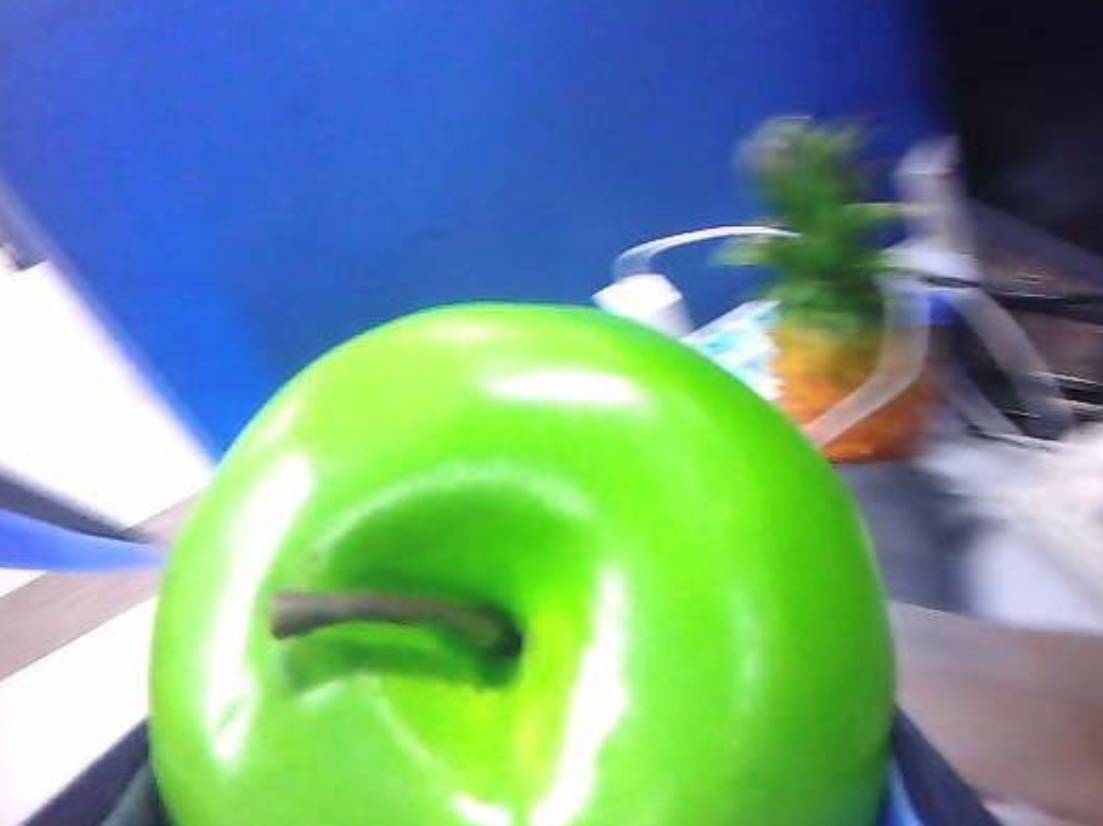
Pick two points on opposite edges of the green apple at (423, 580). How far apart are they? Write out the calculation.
Physical span ≈ 7.0 cm
Endpoints: (161, 580), (875, 580)
Span in the image = 875 - 161 = 714 px
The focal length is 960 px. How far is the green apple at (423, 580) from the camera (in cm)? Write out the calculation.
Depth = focal length * physical span / span in the image = 960 * 7.0 / 714 = 9.4 cm
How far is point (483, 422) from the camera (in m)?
0.089
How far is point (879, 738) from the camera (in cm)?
8.8
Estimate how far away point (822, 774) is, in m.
0.083
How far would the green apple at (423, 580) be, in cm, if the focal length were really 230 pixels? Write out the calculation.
Depth = focal length * physical span / span in the image = 230 * 7.0 / 714 = 2.3 cm
